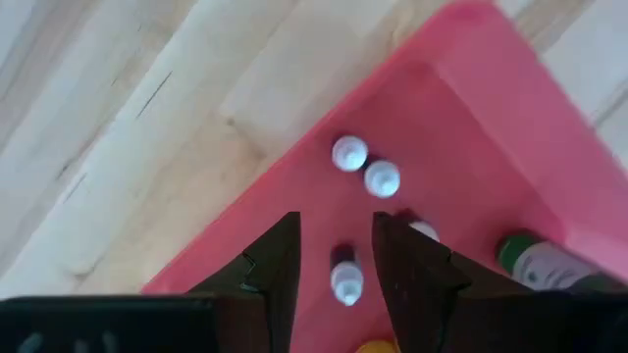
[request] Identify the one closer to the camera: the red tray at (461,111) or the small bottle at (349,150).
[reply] the small bottle
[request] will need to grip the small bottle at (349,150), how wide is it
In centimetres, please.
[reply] roughly 1.9 centimetres
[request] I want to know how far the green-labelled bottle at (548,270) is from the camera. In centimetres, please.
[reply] It's roughly 16.7 centimetres from the lens.
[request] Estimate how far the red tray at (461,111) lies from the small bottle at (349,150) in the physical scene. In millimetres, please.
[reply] Straight line: 84 millimetres.
